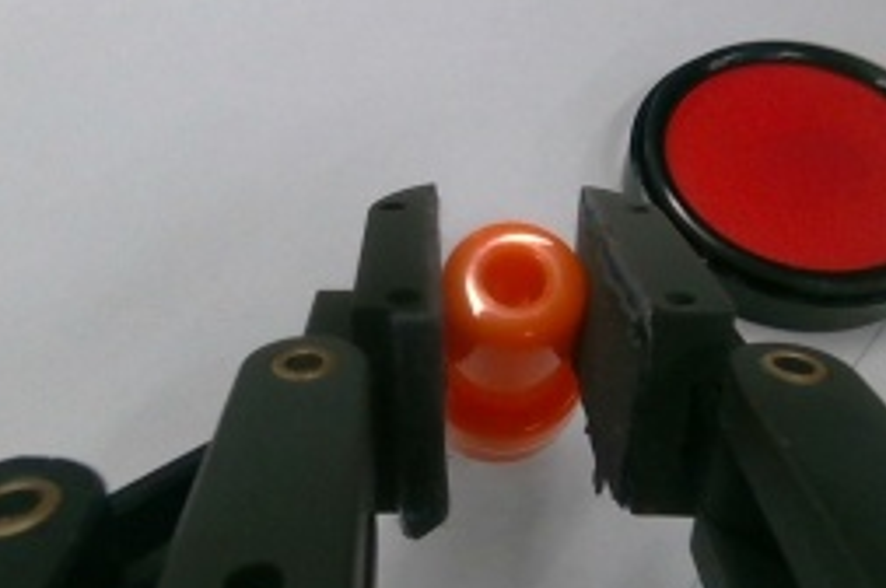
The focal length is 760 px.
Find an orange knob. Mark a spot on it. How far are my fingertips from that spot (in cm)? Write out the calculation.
Where the fingertips would meet: at (489, 292), depth: about 10.8 cm
Orange knob: at (513, 274), depth: about 10.6 cm
Ahead = object depth - fingertip depth = 10.6 - 10.8 = -0.2 cm
Right of the fingertips: about 0.3 cm
Down from the fingertips: about -0.2 cm
Distance = sqrt(ahead^2 + right^2 + down^2) = sqrt((-0.2)^2 + 0.3^2 + (-0.2)^2) = 0.4 cm
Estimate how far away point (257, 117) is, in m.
0.177
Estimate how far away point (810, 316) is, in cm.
14.2
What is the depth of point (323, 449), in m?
0.066
